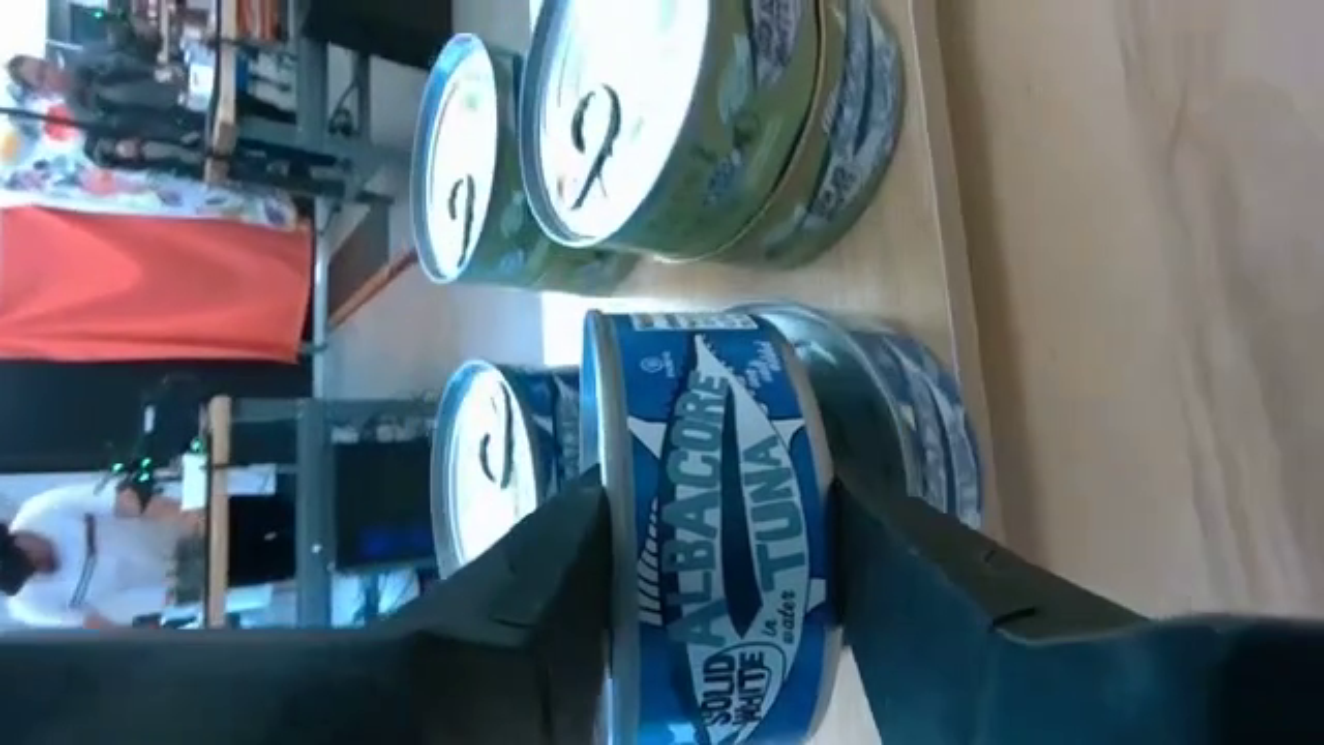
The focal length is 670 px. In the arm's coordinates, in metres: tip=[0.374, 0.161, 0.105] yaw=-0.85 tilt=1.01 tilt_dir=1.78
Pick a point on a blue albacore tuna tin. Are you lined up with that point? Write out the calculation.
Blue albacore tuna tin: at (700, 425)
Spot straight below the gripper: (1053, 471)
Offset right in the image ≈ 0.010 m, after correcting for the viewing angle (in raw pixels, the point is left of the landing spot)
Offset up in the image ≈ 0.011 m
Image right, in the arm's axes = (cos(yaw), sin(yaw)) = (cos(-0.85), sin(-0.85)) = (0.660, -0.751)
Image up, in the arm's axes = (-sin(yaw), cos(yaw)) = (0.751, 0.660)
Move = offset right × image right + offset up × image up = 0.010 × (0.660, -0.751) + 0.011 × (0.751, 0.660) = (0.015, 0.000) m
Target = tip + move = (0.374, 0.161) + (0.015, 0.000) = (0.389, 0.161) m
Length of the move = √(0.015² + 0.000²) = 0.015 m
Lined up (within 0.02 m)? 0.015 < 0.02, so yes
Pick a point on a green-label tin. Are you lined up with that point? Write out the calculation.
Green-label tin: at (669, 92)
Spot straight below the gripper: (1053, 471)
Offset right in the image ≈ -0.019 m
Offset up in the image ≈ 0.078 m
Image right, in the arm's axes = (cos(yaw), sin(yaw)) = (cos(-0.85), sin(-0.85)) = (0.660, -0.751)
Image up, in the arm's axes = (-sin(yaw), cos(yaw)) = (0.751, 0.660)
Move = offset right × image right + offset up × image up = -0.019 × (0.660, -0.751) + 0.078 × (0.751, 0.660) = (0.046, 0.066) m
Target = tip + move = (0.374, 0.161) + (0.046, 0.066) = (0.420, 0.227) m
Length of the move = √(0.046² + 0.066²) = 0.080 m
Lined up (within 0.02 m)? 0.080 ≥ 0.02, so no
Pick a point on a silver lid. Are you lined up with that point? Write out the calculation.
Silver lid: at (617, 50)
Spot straight below the gripper: (1053, 471)
Offset right in the image ≈ -0.038 m
Offset up in the image ≈ 0.096 m
Image right, in the arm's axes = (cos(yaw), sin(yaw)) = (cos(-0.85), sin(-0.85)) = (0.660, -0.751)
Image up, in the arm's axes = (-sin(yaw), cos(yaw)) = (0.751, 0.660)
Move = offset right × image right + offset up × image up = -0.038 × (0.660, -0.751) + 0.096 × (0.751, 0.660) = (0.047, 0.092) m
Target = tip + move = (0.374, 0.161) + (0.047, 0.092) = (0.421, 0.253) m
Length of the move = √(0.047² + 0.092²) = 0.103 m
Lined up (within 0.02 m)? 0.103 ≥ 0.02, so no
